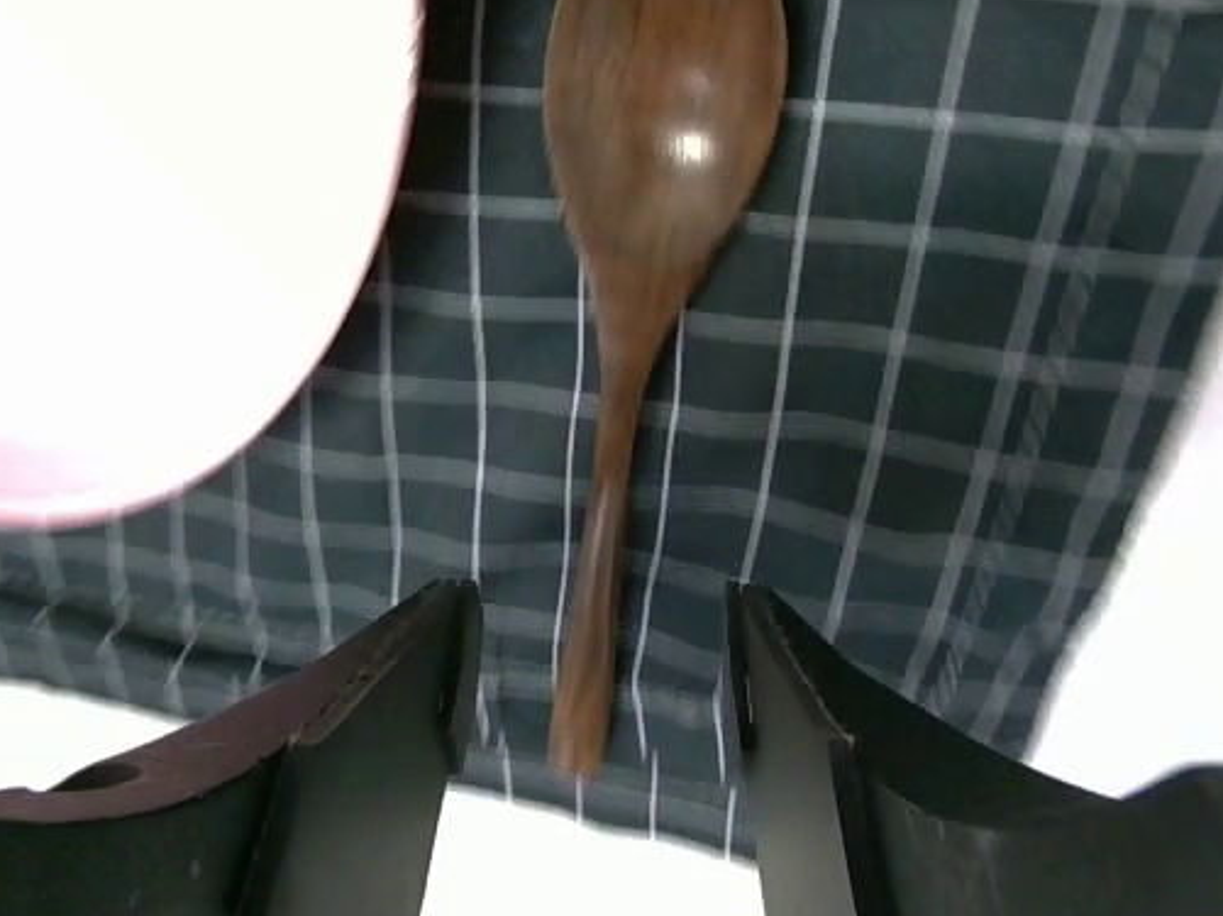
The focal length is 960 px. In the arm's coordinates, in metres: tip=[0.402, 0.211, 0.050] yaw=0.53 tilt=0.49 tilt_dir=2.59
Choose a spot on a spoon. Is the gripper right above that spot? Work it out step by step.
Spoon: at (665, 91)
Where the gripper would land: (639, 526)
Offset right in the image ≈ 0.006 m
Offset up in the image ≈ 0.073 m
Image right, in the arm's axes = (cos(yaw), sin(yaw)) = (cos(0.53), sin(0.53)) = (0.863, 0.506)
Image up, in the arm's axes = (-sin(yaw), cos(yaw)) = (-0.506, 0.863)
Move = offset right * image right + offset up * image up = 0.006 * (0.863, 0.506) + 0.073 * (-0.506, 0.863) = (-0.032, 0.066) m
New position = tip + move = (0.402, 0.211) + (-0.032, 0.066) = (0.370, 0.277) m
Length of the move = sqrt((-0.032)^2 + 0.066^2) = 0.073 m
Lined up (within 0.02 m)? 0.073 >= 0.02, so no
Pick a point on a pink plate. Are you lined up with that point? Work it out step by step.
Pink plate: at (120, 116)
Where the gripper would land: (639, 526)
Offset right in the image ≈ -0.086 m
Offset up in the image ≈ 0.069 m
Image right, in the arm's axes = (cos(yaw), sin(yaw)) = (cos(0.53), sin(0.53)) = (0.863, 0.506)
Image up, in the arm's axes = (-sin(yaw), cos(yaw)) = (-0.506, 0.863)
Move = offset right * image right + offset up * image up = -0.086 * (0.863, 0.506) + 0.069 * (-0.506, 0.863) = (-0.109, 0.016) m
New position = tip + move = (0.402, 0.211) + (-0.109, 0.016) = (0.293, 0.227) m
Length of the move = sqrt((-0.109)^2 + 0.016^2) = 0.110 m
Lined up (within 0.02 m)? 0.110 >= 0.02, so no
